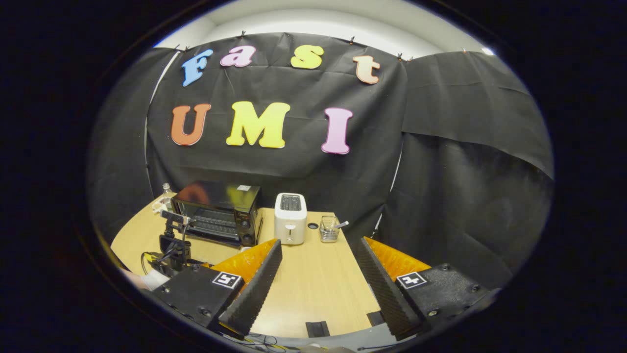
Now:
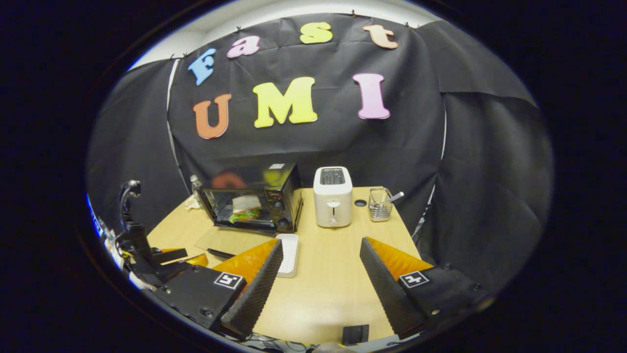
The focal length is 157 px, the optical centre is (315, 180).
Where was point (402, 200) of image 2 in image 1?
[349, 227]
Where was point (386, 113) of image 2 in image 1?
[346, 149]
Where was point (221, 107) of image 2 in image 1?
[199, 116]
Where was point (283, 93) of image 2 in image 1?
[258, 115]
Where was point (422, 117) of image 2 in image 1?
[379, 154]
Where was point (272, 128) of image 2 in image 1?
[242, 147]
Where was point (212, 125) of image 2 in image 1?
[187, 132]
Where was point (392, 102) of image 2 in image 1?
[354, 139]
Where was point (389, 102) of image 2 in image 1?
[351, 138]
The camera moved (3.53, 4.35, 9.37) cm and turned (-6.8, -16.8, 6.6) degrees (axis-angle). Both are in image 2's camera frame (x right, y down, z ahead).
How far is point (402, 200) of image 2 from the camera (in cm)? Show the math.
In image 1: (349, 227)
Lens distortion: too large to triangulate
Estimated depth ≈ 87.8 cm
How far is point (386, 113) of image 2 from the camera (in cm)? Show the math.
In image 1: (346, 149)
Lens distortion: too large to triangulate
Estimated depth ≈ 67.8 cm
